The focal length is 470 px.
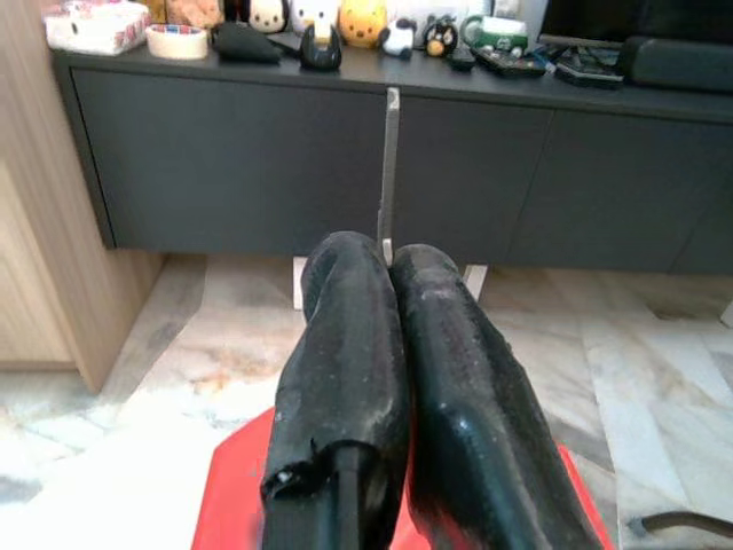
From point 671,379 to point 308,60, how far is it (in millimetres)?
978

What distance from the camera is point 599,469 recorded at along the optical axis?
0.812 m

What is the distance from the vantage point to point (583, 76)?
32.74 inches

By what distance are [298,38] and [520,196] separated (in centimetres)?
49.7

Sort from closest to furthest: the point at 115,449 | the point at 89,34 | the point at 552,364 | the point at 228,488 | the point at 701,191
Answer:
the point at 228,488 < the point at 89,34 < the point at 115,449 < the point at 701,191 < the point at 552,364

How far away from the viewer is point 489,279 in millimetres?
1235

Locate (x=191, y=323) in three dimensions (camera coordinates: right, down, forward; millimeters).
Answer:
(-381, 118, 1003)

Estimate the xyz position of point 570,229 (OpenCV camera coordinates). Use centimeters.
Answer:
(39.2, -7.6, 88.7)

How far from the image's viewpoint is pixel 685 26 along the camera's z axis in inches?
35.22

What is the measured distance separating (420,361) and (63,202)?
80.6 cm

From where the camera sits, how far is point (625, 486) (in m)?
0.792

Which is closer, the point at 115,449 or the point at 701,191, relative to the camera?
the point at 115,449

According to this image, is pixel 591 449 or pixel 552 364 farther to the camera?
pixel 552 364

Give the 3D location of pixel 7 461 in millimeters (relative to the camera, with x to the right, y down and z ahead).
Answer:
(-565, 302, 726)

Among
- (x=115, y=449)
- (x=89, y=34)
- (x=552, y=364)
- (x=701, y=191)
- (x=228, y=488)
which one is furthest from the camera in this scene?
(x=552, y=364)

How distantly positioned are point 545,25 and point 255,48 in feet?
1.897

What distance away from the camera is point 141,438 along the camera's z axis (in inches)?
30.61

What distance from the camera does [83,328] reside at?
30.37 inches

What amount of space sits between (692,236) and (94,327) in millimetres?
1143

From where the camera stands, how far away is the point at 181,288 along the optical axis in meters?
1.093

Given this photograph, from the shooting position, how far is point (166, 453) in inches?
29.93

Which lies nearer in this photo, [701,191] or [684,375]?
[701,191]

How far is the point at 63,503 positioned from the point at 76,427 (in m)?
0.130
